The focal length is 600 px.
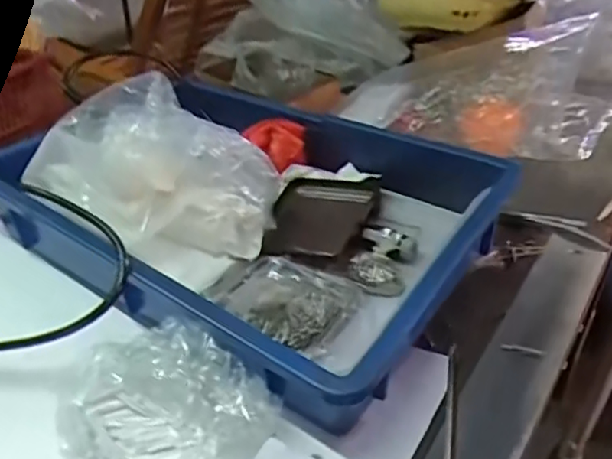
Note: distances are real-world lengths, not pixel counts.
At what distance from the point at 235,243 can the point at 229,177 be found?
5.8 cm

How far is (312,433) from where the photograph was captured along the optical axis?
0.404 metres

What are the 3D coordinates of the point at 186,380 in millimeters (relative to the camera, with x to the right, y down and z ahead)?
(-80, 102, 402)

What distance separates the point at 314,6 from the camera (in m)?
1.001

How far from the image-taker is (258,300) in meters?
0.459

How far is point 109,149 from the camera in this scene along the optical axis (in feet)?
1.601

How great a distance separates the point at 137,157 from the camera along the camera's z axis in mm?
496

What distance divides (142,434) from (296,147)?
0.339 m

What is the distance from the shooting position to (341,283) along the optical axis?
0.508 meters

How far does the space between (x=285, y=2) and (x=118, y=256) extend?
0.674m

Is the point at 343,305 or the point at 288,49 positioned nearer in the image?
the point at 343,305

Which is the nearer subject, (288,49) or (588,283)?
(588,283)

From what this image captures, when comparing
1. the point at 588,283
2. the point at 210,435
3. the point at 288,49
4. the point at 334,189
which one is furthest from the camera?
the point at 288,49

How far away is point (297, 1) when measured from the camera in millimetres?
1008

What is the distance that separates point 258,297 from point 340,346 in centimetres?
7.3

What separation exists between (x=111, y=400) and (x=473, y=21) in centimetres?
70.0

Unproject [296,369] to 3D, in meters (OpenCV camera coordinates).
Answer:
(-0.006, 0.084, 0.359)

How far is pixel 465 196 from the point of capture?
22.22 inches

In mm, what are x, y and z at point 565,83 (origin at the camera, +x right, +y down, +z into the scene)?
(258, -145, 594)

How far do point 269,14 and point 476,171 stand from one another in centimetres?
55.7

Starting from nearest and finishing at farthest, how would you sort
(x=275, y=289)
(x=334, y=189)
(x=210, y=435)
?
(x=210, y=435)
(x=275, y=289)
(x=334, y=189)

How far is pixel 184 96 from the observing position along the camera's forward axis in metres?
0.740

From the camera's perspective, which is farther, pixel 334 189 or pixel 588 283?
pixel 334 189
